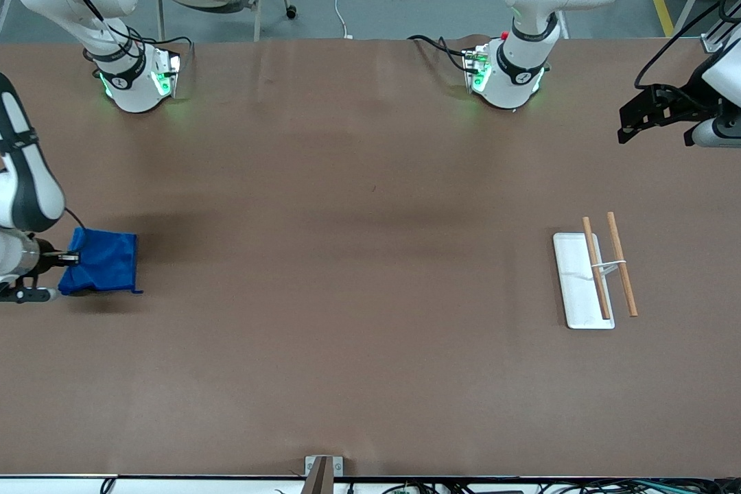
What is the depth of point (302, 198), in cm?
119.2
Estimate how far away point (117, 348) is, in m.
1.068
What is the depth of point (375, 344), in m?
1.059
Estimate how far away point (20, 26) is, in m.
2.550
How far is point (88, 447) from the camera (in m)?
0.989
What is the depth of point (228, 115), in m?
1.292
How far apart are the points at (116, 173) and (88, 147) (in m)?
0.133
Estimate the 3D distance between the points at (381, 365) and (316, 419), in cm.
19.1
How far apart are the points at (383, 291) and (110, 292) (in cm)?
68.2
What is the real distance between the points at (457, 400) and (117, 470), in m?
0.766
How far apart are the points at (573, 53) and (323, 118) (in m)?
0.801
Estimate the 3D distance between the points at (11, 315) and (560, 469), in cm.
132.1
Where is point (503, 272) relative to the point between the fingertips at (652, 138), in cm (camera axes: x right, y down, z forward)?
-1.9, 21.7, 47.0
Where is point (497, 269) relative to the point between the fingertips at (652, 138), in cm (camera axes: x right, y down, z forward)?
-3.2, 21.2, 47.4
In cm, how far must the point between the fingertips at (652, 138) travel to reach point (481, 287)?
53.2
